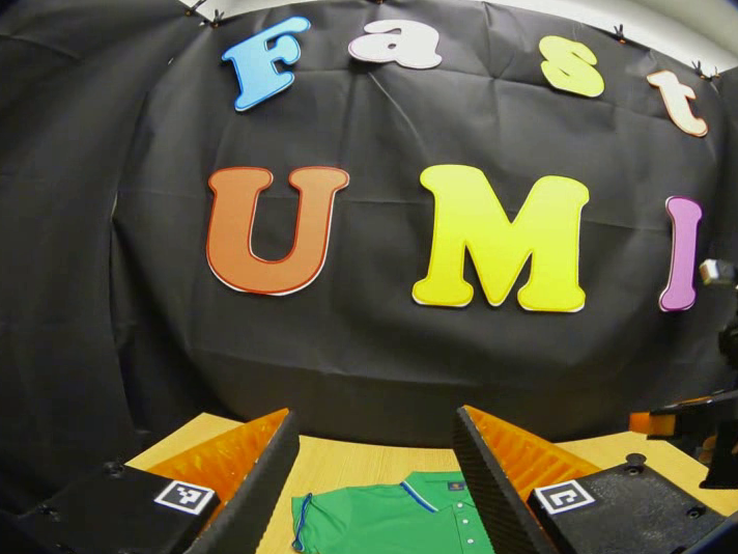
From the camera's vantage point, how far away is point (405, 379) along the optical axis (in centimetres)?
58.2

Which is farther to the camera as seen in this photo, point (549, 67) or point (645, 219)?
point (549, 67)

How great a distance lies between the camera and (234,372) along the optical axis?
0.63 metres

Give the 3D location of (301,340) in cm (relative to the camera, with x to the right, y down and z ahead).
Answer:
(-13.2, 14.0, 62.3)

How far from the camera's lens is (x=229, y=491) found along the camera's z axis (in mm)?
75

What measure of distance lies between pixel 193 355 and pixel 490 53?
1.14 meters

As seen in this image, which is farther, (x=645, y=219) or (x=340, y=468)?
(x=645, y=219)

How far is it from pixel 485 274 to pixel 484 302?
59 millimetres

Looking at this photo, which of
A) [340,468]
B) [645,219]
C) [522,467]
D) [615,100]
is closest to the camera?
[522,467]

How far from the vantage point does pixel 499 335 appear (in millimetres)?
557

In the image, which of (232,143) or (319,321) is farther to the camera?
(232,143)

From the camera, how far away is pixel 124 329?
0.62 meters

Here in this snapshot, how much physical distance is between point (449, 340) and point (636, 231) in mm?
508

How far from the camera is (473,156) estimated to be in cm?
62.5

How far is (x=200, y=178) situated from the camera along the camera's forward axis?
2.234ft

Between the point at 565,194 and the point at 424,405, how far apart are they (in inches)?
22.20

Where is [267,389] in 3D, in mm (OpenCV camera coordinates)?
(-210, 262, 626)

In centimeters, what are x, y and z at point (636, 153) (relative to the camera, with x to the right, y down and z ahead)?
(67.8, -36.4, 57.8)

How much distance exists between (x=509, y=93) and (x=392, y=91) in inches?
11.45

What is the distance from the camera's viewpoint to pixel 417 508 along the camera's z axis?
0.37 meters

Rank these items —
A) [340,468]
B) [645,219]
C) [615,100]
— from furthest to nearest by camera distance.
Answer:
[615,100], [645,219], [340,468]

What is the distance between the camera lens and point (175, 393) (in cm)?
65.1

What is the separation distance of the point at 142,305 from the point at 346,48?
2.993 feet
